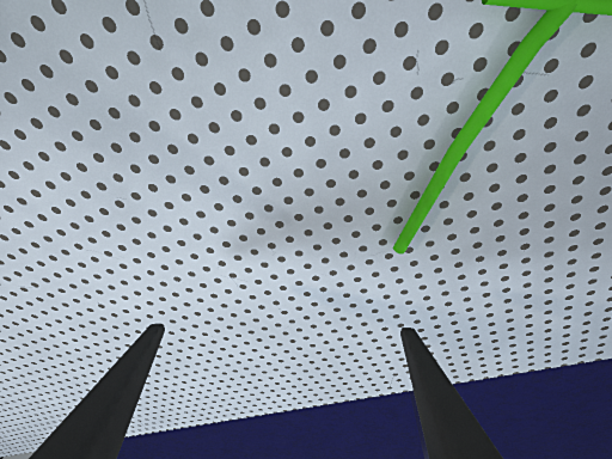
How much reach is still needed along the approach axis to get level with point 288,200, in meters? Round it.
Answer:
0.04 meters ahead.
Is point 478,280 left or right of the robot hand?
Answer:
I'd say right.
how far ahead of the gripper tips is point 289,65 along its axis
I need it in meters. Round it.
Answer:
Close to 0.04 meters.
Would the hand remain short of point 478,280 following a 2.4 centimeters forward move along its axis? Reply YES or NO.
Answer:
YES
